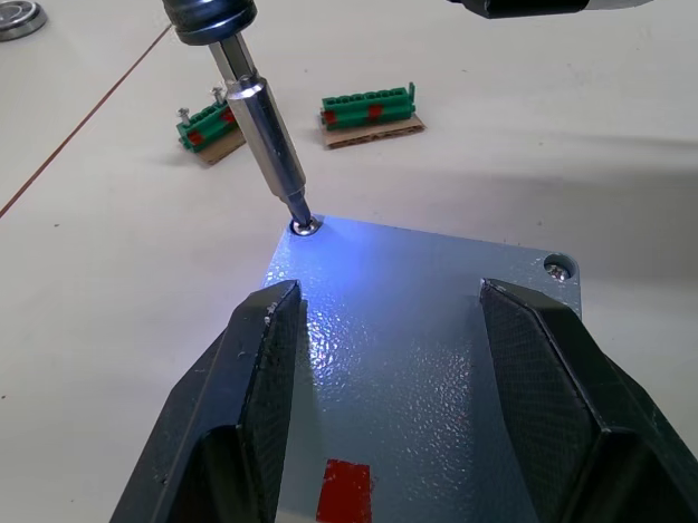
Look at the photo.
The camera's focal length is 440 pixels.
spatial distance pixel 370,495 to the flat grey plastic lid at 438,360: 3.2 cm.
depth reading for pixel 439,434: 8.8 cm.
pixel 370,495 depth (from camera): 7.7 cm.
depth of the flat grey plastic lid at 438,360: 9.6 cm.
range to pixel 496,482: 8.2 cm.
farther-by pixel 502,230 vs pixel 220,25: 11.0 cm.
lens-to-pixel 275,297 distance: 8.3 cm.
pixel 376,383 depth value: 9.5 cm.
